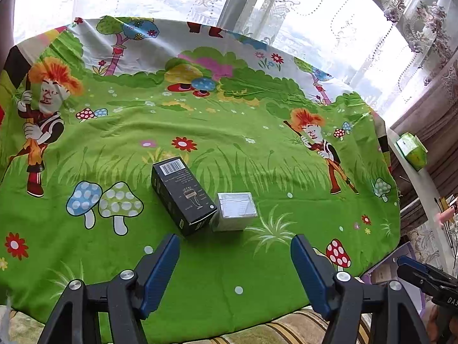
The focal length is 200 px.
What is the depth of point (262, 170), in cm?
32.8
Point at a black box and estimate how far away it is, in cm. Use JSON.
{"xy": [183, 197], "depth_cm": 20.5}
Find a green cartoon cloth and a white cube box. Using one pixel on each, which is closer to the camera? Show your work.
Green cartoon cloth: pixel (119, 96), depth: about 31.3 cm
White cube box: pixel (236, 213), depth: about 21.7 cm
Compare the depths: 21.7 < 31.3
Closer to the camera: white cube box
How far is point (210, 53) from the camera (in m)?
0.42
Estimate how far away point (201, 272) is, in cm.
20.3
